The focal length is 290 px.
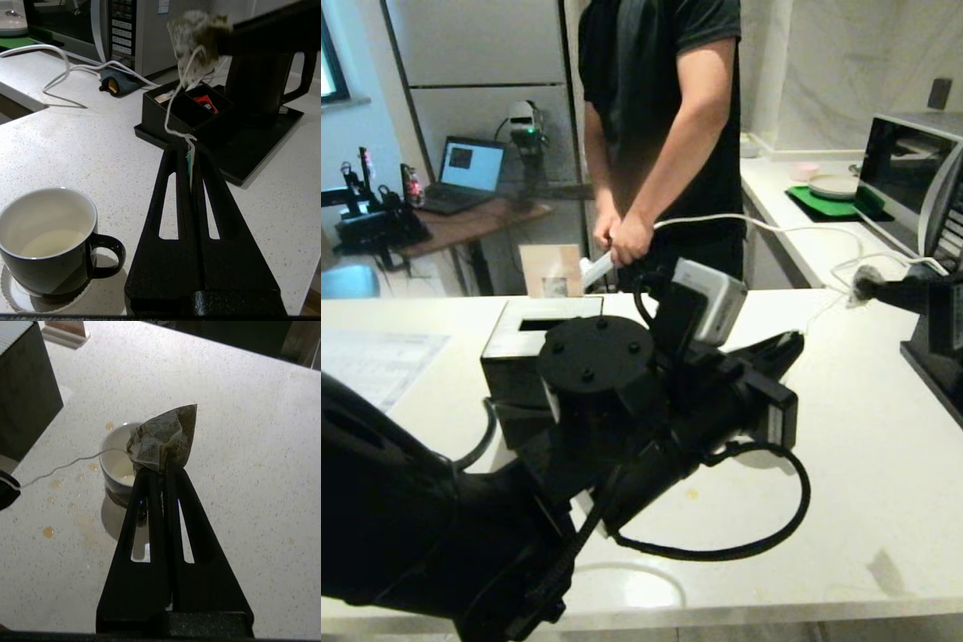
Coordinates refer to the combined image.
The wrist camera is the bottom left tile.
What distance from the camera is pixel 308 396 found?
1.664 ft

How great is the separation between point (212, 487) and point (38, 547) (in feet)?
0.833

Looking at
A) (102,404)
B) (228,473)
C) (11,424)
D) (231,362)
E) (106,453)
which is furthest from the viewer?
(231,362)

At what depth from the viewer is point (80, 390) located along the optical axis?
500 mm

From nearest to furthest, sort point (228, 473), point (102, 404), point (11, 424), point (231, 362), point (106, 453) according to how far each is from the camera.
point (106, 453), point (11, 424), point (228, 473), point (102, 404), point (231, 362)

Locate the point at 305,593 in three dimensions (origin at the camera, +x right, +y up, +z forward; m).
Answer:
(0.171, -0.134, 0.353)

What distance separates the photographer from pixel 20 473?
0.419 m

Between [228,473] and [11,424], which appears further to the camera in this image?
[228,473]

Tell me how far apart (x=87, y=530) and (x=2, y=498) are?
0.795ft

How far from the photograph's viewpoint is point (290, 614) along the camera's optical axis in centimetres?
34.1

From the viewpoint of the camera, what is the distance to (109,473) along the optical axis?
0.325 m

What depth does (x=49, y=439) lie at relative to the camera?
0.448m

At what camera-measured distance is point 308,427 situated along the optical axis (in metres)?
0.475

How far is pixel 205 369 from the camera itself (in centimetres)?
53.2

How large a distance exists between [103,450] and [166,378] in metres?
0.250

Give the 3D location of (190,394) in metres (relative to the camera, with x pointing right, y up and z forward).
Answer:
(0.051, 0.151, 0.502)

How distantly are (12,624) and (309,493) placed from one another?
1.388 ft

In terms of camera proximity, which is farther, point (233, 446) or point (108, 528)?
point (233, 446)

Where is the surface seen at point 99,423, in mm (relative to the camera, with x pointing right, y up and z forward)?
(-102, 96, 467)

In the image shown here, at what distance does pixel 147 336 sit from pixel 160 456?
1.751 feet

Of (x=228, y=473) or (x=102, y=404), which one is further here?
(x=102, y=404)

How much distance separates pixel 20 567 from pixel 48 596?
0.181ft

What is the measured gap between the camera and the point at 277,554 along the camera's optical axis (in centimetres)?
37.4
